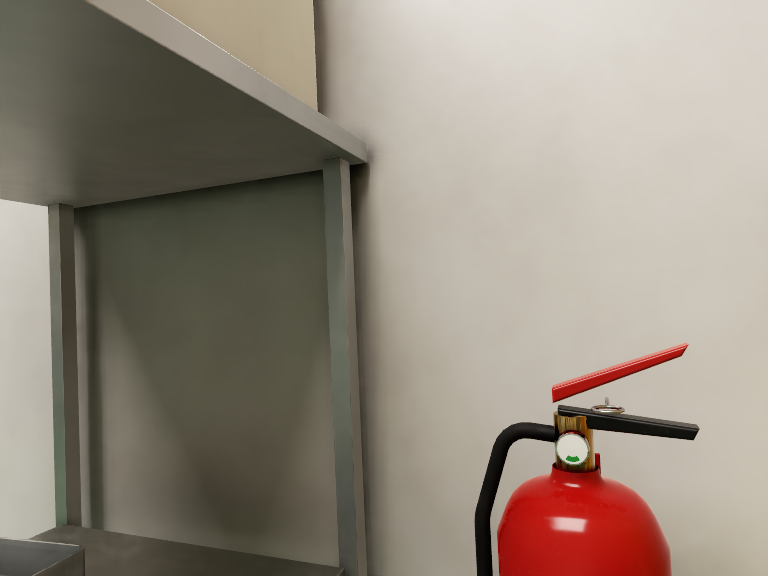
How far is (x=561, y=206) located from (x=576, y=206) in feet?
0.061

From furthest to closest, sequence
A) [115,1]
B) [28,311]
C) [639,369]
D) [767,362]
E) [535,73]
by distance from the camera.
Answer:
[28,311] > [535,73] > [767,362] > [639,369] > [115,1]

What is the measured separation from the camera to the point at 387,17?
79.8 cm

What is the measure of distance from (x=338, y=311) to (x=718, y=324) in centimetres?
47.6

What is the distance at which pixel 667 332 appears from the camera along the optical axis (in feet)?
2.142

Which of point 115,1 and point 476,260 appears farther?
point 476,260

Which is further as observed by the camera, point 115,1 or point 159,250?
point 159,250

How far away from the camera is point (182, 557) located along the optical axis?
2.621 ft

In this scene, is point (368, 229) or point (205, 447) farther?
point (205, 447)

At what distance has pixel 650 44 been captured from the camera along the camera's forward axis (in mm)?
664

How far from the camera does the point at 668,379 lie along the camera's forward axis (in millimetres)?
652

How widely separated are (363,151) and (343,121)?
0.249 feet

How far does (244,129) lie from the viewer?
0.626m

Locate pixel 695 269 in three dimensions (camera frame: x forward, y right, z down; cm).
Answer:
(64.3, 37.4, -2.2)

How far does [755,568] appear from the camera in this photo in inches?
24.25

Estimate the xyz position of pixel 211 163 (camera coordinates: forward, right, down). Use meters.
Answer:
(0.761, -0.246, -0.177)

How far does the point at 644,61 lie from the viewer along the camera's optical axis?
667mm

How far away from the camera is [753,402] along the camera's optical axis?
24.36 inches

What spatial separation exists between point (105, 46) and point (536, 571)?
543mm

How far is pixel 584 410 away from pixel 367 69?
586 mm

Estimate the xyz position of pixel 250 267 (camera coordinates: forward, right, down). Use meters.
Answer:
(0.883, -0.220, -0.034)

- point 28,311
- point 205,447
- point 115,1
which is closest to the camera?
point 115,1

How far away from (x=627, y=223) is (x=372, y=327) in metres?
0.375
